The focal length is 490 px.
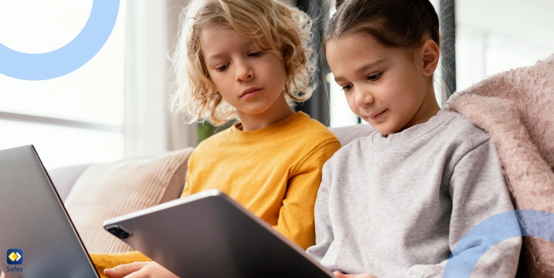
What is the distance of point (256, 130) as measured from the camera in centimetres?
133

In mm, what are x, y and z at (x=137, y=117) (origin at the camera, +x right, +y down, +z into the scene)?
(-960, -146, 3359)

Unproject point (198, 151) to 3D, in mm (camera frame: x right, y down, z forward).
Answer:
(-234, 39, 1456)

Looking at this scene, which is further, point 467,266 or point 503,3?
point 503,3

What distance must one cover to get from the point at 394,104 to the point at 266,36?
469 millimetres

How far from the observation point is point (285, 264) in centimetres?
62

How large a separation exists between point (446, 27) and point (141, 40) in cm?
264

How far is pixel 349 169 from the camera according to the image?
1.01 m

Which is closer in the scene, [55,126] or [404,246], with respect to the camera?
[404,246]

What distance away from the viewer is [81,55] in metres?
2.94

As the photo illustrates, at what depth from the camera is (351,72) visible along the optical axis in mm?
919

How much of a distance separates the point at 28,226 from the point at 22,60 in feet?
7.16

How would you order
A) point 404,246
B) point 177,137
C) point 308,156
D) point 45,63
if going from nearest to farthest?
point 404,246 < point 308,156 < point 45,63 < point 177,137

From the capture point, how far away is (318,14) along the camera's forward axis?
3.86 m

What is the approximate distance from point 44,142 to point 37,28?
65cm

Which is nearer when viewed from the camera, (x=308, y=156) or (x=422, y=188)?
(x=422, y=188)

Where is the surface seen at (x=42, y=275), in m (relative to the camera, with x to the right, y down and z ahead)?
(-0.40, 0.24, 0.84)

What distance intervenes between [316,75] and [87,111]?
1494 millimetres

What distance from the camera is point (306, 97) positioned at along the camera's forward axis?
1633 millimetres

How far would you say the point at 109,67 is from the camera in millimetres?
3230

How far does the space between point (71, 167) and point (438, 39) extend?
4.79ft

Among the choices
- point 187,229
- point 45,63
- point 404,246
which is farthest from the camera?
point 45,63

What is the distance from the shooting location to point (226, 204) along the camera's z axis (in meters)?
0.54
